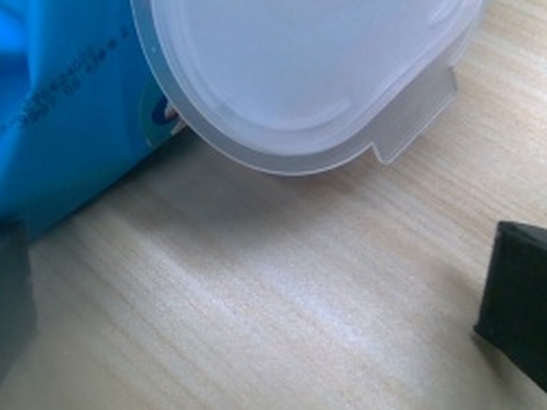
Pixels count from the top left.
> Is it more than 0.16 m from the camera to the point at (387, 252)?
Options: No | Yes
No
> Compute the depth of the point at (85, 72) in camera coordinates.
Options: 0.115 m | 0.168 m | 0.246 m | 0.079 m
0.079 m
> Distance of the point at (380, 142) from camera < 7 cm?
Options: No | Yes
No
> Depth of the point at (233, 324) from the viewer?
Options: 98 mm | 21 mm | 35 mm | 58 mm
98 mm
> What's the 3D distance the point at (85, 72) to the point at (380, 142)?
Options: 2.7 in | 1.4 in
2.7 in
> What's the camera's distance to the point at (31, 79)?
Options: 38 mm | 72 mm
72 mm
